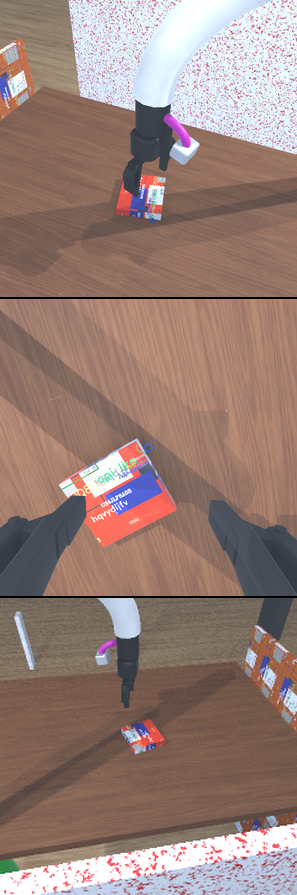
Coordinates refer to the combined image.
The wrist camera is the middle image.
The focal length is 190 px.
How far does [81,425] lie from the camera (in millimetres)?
219

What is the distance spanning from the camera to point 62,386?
0.210 m

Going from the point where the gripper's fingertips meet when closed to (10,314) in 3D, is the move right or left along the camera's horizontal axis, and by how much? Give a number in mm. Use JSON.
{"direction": "left", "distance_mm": 145}

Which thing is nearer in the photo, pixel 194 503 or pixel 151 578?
pixel 194 503

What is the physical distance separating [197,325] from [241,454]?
15.2 centimetres

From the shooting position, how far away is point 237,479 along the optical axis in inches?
9.09

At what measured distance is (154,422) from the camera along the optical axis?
21.7 cm

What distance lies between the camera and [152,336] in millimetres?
199

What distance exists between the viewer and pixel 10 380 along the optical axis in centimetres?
20.9

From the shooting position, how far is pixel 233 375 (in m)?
0.207

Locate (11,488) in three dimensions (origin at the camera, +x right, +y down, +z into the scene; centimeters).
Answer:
(-17.2, 5.2, 23.5)

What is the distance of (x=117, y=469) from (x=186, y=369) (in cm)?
13.4

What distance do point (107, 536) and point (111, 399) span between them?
6.39 inches

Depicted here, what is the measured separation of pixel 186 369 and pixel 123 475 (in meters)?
0.137

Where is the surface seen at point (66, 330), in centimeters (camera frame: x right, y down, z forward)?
(-8.8, -12.5, 19.8)

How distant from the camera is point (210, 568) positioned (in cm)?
25.7

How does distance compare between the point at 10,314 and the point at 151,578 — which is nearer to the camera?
the point at 10,314

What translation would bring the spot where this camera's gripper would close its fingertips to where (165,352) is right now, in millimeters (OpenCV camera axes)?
(19, -139, 90)

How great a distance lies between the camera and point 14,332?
0.199 m

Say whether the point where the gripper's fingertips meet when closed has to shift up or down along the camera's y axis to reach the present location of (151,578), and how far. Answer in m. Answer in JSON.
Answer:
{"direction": "down", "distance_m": 0.147}

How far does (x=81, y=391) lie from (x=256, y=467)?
0.227 m

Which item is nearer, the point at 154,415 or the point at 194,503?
the point at 154,415

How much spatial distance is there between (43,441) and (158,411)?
0.464 ft

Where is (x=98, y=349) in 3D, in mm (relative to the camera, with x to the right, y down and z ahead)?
(-54, -106, 202)

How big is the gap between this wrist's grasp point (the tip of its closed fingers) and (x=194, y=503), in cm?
14.3
